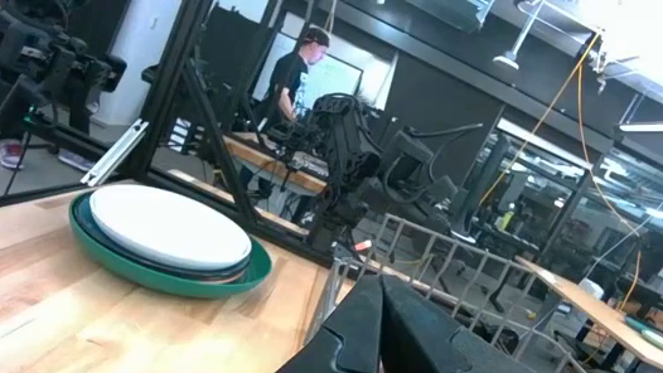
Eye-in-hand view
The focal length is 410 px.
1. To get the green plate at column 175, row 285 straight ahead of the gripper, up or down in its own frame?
down
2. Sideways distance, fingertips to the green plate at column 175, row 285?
0.196 m to the left
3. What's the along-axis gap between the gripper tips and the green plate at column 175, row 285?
0.285 m
